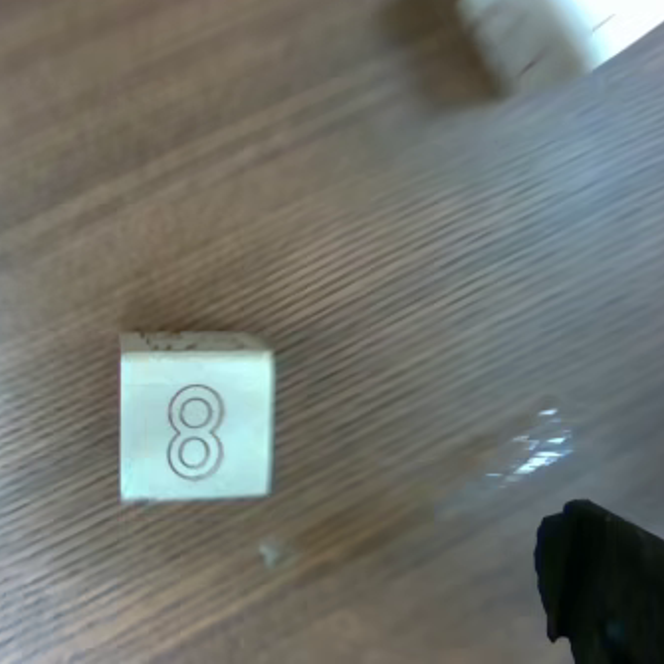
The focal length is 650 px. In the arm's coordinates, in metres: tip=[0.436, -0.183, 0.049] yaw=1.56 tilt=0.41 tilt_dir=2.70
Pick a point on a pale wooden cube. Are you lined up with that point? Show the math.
Pale wooden cube: at (197, 375)
Going straight down, the gripper lands at: (210, 460)
Gap right in the image ~ -0.002 m
Gap up in the image ~ 0.018 m
Image right, in the arm's axes = (cos(yaw), sin(yaw)) = (cos(1.56), sin(1.56)) = (0.011, 1.000)
Image up, in the arm's axes = (-sin(yaw), cos(yaw)) = (-1.000, 0.011)
Move = gap right * image right + gap up * image up = -0.002 * (0.011, 1.000) + 0.018 * (-1.000, 0.011) = (-0.018, -0.002) m
New position = tip + move = (0.436, -0.183) + (-0.018, -0.002) = (0.418, -0.185) m
Distance to move = sqrt((-0.018)**2 + (-0.002)**2) = 0.018 m
Lined up (within 0.02 m)? 0.018 < 0.02, so yes
